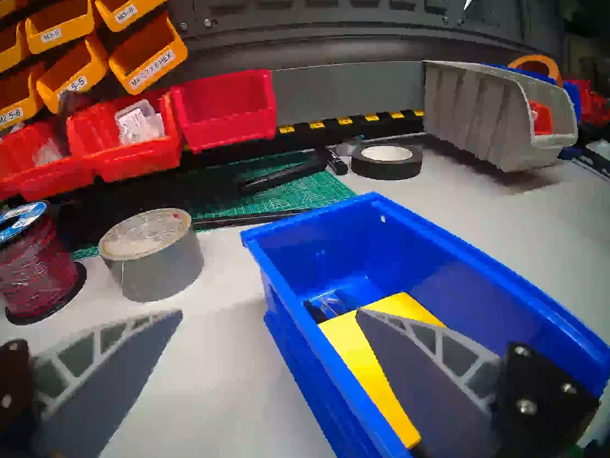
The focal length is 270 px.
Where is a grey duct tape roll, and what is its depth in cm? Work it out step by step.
Location: (151, 253)
Endpoints: (111, 274), (196, 235)
Span in the image = sqrt((196 - 111)^2 + (274 - 235)^2) = 94 px
Physical span ≈ 8.0 cm
Distance from the camera = focal length * physical span / span in the image = 270 * 8.0 / 94 = 23.0 cm
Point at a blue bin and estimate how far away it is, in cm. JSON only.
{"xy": [367, 248], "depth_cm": 20.5}
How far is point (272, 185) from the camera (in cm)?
40.4
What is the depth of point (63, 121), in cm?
23.2
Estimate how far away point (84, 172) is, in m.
0.26
